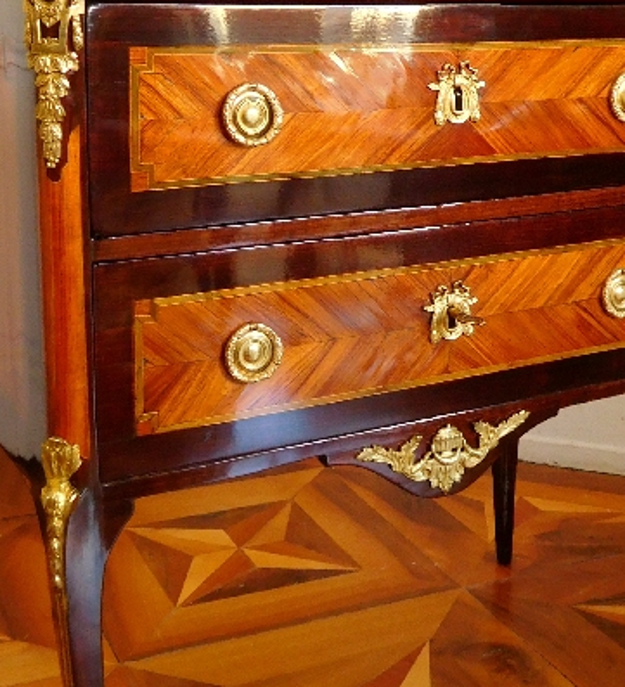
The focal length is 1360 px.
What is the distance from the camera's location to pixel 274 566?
6.55ft

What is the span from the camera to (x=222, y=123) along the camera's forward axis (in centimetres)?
109

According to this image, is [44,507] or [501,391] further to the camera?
[501,391]

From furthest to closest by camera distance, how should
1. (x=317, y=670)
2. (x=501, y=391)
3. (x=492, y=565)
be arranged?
(x=492, y=565) → (x=317, y=670) → (x=501, y=391)

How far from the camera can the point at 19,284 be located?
113 cm

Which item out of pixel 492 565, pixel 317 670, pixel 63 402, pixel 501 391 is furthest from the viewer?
pixel 492 565

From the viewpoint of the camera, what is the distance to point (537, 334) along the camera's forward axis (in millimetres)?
1324

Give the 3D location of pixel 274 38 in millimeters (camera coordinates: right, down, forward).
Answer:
(-30, -243, 1103)

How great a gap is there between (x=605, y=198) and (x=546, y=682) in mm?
654

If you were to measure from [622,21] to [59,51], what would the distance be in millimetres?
559

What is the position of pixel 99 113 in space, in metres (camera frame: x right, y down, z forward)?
(-0.16, -0.17, 1.04)

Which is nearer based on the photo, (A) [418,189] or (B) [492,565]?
(A) [418,189]

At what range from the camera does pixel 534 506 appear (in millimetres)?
2226

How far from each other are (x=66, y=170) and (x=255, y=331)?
0.70ft

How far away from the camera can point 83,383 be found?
1079 mm

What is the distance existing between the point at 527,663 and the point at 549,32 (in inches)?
32.7

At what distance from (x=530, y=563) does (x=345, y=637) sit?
1.21 feet

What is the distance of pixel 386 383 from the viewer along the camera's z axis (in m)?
1.24

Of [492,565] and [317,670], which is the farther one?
[492,565]

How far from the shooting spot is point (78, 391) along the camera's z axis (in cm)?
108

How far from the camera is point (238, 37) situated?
1.09 metres

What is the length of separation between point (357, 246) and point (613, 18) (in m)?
0.34

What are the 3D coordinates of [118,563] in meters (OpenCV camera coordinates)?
(-0.29, 0.33, 2.00)
